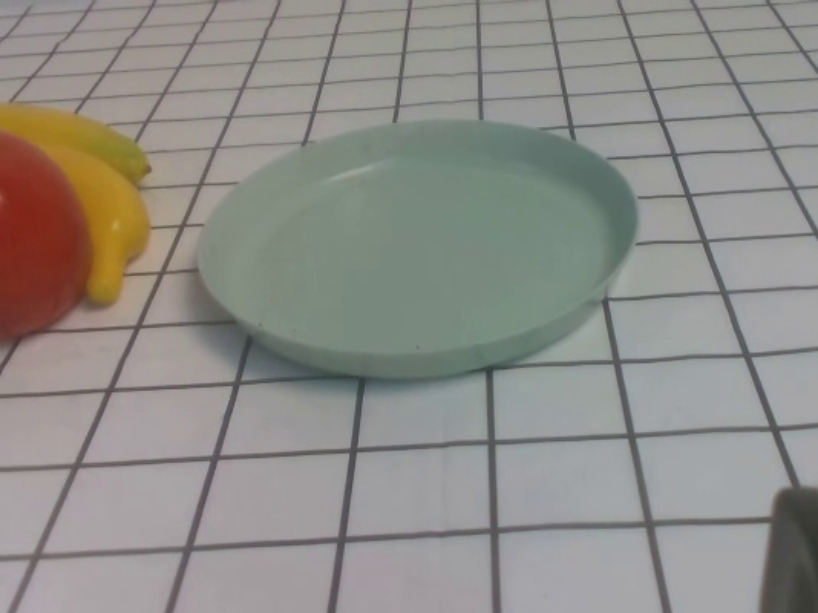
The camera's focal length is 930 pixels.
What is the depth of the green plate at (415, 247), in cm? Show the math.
Real size ≈ 18.2 cm
Edge pixels: (198, 250), (631, 250)
Size in pixels = 631 - 198 = 433 px
Depth = focal length · real size / size in pixels = 930 · 18.2 / 433 = 39.1 cm
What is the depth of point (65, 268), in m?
0.366
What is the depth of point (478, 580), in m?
0.276
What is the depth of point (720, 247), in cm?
40.9
